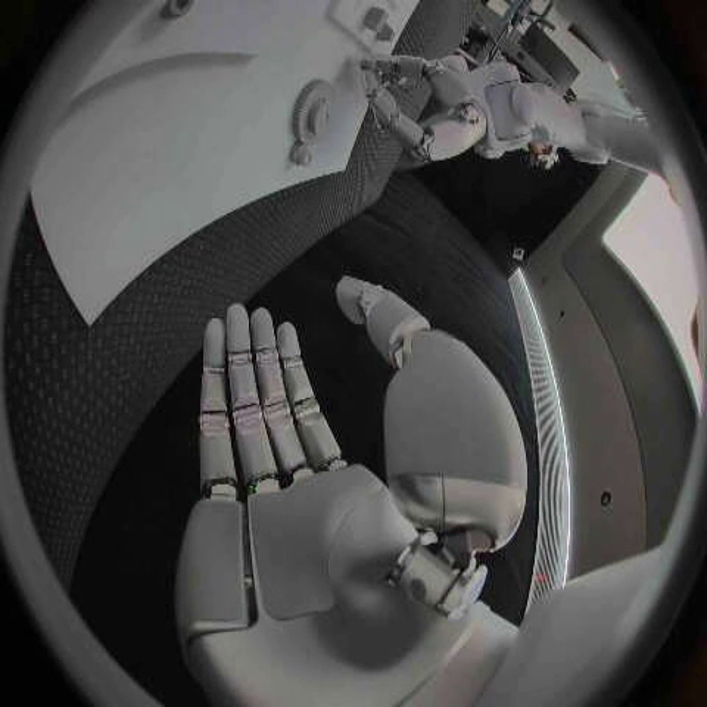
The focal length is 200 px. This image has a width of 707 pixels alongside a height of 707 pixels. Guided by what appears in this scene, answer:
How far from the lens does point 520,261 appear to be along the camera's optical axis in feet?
6.302

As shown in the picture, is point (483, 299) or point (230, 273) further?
point (483, 299)

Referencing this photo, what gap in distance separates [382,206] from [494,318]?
1233 mm

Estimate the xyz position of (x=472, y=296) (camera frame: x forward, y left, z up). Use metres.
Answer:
(1.420, -1.016, 0.365)

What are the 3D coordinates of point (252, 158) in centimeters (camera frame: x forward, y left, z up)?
(13.8, 9.0, 14.6)

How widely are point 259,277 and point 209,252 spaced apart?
12.5cm

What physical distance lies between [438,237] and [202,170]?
1960 millimetres

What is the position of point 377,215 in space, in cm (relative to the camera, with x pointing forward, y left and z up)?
(136.9, -22.2, 83.7)

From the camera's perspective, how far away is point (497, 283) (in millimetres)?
1895

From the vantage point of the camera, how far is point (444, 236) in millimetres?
1721

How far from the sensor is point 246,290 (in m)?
0.272

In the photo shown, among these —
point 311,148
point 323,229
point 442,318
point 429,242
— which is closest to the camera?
point 311,148

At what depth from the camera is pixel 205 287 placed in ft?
0.606

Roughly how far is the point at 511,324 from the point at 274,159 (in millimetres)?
2273

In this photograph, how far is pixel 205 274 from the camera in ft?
0.572

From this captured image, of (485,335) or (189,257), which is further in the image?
(485,335)

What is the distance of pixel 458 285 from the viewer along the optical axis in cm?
139.6

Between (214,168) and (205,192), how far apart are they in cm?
1.7

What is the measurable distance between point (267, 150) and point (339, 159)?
171 millimetres

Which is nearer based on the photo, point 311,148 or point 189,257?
point 189,257

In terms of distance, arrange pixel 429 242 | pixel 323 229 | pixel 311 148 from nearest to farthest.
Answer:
pixel 311 148, pixel 323 229, pixel 429 242

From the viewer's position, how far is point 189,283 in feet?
0.516

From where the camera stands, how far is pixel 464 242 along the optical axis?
1.877 m
